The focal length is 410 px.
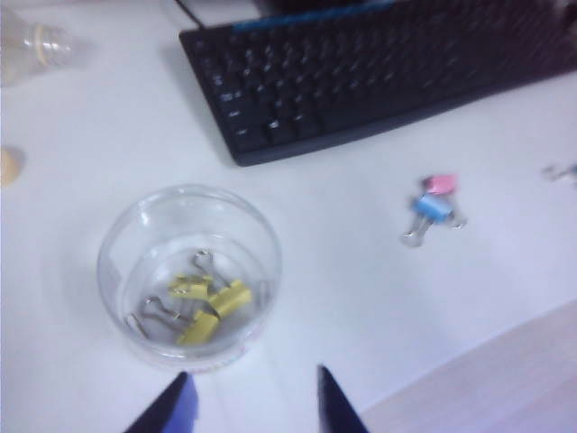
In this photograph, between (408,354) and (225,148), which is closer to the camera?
(408,354)

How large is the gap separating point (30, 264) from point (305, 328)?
0.187 metres

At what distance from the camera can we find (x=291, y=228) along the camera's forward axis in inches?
12.50

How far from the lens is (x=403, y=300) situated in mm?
302

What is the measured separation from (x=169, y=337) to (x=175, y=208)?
0.097 m

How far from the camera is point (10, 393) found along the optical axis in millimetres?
233

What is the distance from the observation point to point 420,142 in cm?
38.5

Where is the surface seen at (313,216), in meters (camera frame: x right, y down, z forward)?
(0.014, -0.001, 0.326)

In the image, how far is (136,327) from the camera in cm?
26.2

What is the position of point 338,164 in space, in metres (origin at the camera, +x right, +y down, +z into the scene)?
(0.037, -0.046, 0.357)

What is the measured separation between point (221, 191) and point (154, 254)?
2.79 inches

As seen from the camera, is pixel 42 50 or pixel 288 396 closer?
pixel 288 396

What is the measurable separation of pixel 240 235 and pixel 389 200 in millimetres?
131

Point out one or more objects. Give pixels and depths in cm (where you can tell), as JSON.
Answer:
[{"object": "round transparent plastic box", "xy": [189, 230]}, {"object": "clips", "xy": [208, 311], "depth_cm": 27.3}]

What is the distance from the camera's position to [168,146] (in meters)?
0.338

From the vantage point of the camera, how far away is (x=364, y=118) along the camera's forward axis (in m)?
0.365

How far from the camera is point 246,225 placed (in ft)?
1.025

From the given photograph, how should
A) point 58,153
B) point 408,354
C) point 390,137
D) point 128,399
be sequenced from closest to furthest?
point 128,399, point 408,354, point 58,153, point 390,137
